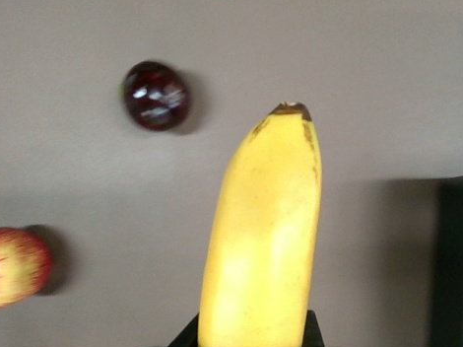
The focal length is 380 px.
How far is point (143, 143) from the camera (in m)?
0.373
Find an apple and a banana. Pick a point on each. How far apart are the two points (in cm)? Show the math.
Apple: at (6, 261), depth ≈ 33.0 cm
Banana: at (260, 256), depth ≈ 12.2 cm
Difference across the image ≈ 23.4 cm
Depth difference = 33.0 - 12.2 = 20.8 cm
Distance = √(difference across the image² + depth difference²) = √(23.4² + 20.8²) = 31.3 cm
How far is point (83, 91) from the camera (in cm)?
37.3
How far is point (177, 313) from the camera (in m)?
0.385
